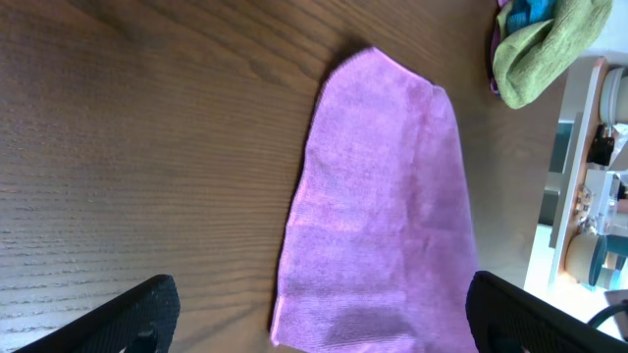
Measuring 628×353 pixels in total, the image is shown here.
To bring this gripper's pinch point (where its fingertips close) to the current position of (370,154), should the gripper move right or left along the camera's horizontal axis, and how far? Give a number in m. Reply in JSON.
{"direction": "right", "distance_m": 0.056}

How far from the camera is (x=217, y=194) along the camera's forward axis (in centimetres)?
22.8

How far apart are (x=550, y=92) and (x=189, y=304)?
0.823 meters

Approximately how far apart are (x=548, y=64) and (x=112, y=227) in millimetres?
544

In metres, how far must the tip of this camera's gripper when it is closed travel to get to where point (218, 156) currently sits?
0.153

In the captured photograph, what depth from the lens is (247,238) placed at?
0.250 m

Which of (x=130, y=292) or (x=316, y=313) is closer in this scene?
(x=130, y=292)

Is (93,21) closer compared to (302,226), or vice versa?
(93,21)

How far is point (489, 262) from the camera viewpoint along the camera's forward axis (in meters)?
0.615

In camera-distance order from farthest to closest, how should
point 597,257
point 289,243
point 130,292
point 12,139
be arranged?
point 597,257, point 289,243, point 12,139, point 130,292

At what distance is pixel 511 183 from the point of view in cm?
62.8

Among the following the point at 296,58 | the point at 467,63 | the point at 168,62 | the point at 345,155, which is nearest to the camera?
the point at 168,62

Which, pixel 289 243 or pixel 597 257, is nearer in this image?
pixel 289 243

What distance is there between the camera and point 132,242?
0.196 m

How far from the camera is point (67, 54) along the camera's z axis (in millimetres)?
161

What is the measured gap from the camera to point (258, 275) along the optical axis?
10.37 inches

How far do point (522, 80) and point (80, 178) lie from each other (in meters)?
0.526

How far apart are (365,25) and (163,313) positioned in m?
0.288

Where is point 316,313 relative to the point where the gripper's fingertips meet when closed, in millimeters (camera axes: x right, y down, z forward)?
(1, 98, 213)

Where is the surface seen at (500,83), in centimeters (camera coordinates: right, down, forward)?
(27.1, -13.7, 46.4)

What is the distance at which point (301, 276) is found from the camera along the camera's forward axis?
294mm

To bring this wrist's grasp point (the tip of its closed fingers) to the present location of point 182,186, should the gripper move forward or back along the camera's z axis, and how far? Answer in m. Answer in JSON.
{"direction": "forward", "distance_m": 0.115}

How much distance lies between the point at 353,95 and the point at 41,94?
0.222 m

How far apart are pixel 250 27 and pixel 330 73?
0.081 meters

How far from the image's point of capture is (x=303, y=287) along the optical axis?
0.971 ft

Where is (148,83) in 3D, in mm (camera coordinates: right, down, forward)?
(-99, -55, 188)

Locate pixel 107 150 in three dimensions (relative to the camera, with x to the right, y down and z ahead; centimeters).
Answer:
(-11.9, -1.5, 17.9)
